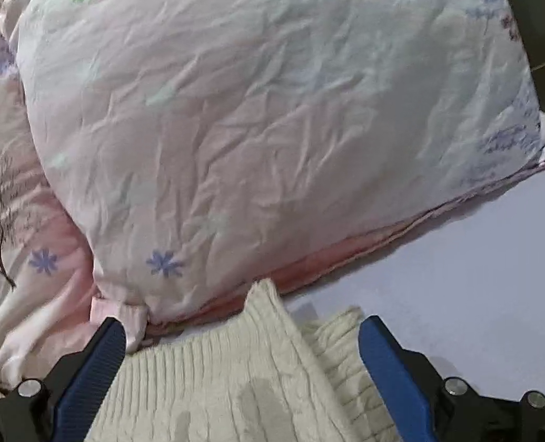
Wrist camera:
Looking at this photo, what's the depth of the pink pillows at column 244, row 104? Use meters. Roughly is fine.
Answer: 0.18m
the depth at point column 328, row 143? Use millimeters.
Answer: 193mm
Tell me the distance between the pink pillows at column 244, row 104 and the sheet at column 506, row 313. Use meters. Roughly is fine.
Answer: 0.21m
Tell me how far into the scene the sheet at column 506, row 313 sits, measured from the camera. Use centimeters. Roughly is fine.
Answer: 16cm
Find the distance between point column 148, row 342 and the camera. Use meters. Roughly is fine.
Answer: 0.25m
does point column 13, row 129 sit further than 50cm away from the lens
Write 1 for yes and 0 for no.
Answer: 0
